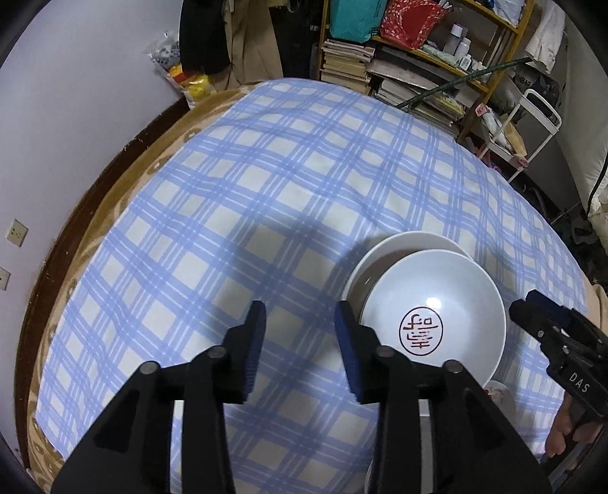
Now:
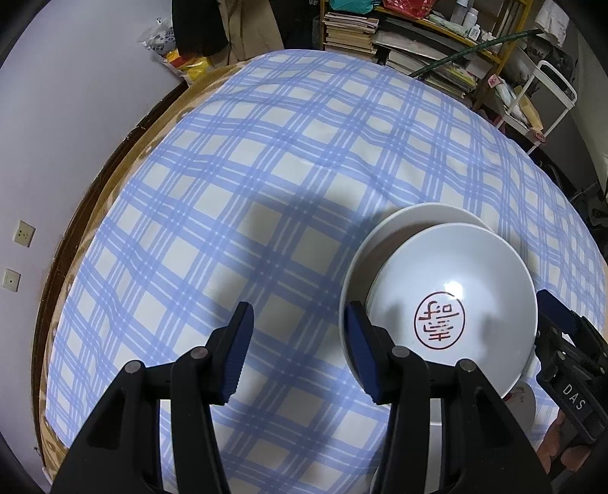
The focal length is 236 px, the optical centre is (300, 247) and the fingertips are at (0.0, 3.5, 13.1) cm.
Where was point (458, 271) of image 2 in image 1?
[438, 290]
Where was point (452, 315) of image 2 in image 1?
[432, 327]
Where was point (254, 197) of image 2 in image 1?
[260, 219]
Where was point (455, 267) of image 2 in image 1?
[436, 287]
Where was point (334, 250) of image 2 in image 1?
[330, 269]
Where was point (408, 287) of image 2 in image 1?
[395, 302]
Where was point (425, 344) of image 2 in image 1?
[408, 350]
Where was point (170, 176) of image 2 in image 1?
[179, 194]
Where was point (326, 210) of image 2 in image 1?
[323, 234]
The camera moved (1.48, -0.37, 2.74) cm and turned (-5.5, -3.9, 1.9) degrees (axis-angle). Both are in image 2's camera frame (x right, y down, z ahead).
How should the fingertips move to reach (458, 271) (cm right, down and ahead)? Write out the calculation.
Match in image 1: (438, 290)
Lens distortion: too large to triangulate
Depth ≈ 13.9 cm
Right of the camera ≈ 11.1 cm
Down from the camera ≈ 1.7 cm
Offset = (right, down, depth) − fingertips = (11.1, 1.7, 13.9) − (0.0, 3.5, 13.1) = (11.1, -1.8, 0.8) cm
Between the fingers? no
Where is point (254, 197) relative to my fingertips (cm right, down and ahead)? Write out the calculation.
Match in image 1: (260, 219)
Lens distortion: small
With the camera's turn undone = (260, 219) rotated by (5.5, 3.9, -1.9) degrees = (275, 197)
Shift in x = 275 − 254 = 21 px
Pixels from centre = 275 − 300 = -25 px
Depth = (focal length × move right − pixels from centre × move ahead) / shift = (236 × 1.48 − (-25) × 2.74) / 21 = (349.28 − (-68.5)) / 21 = 417.78 / 21 = 19.9 cm
Right of the camera ≈ -4.1 cm
Down from the camera ≈ -4.4 cm
Offset = (right, down, depth) − fingertips = (-4.1, -4.4, 19.9) − (0.0, 3.5, 13.1) = (-4.1, -7.9, 6.8) cm
Between the fingers? no
